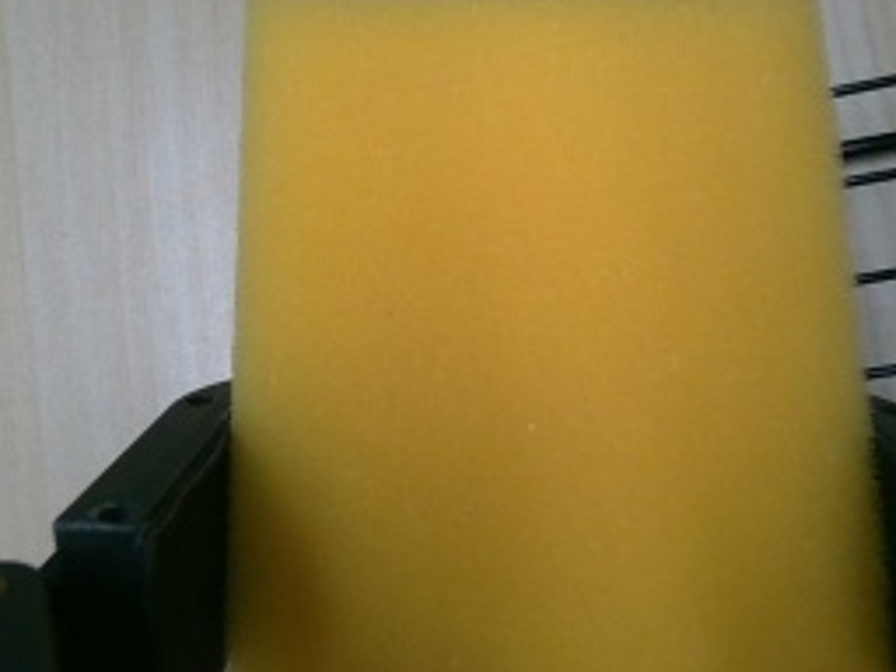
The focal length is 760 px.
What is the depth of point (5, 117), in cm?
19.9
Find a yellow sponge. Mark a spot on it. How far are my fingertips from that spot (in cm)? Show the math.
Where the fingertips would meet: pixel (517, 411), depth ≈ 11.2 cm
Yellow sponge: pixel (558, 603), depth ≈ 7.3 cm
Ahead = object depth − fingertip depth = 7.3 − 11.2 = -3.9 cm
Right of the fingertips ≈ 0.1 cm
Down from the fingertips ≈ 1.6 cm
Total distance = √(ahead² + right² + down²) = √((-3.9)² + 0.1² + 1.6²) = 4.2 cm
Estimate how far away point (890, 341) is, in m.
0.17
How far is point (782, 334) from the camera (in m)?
0.07
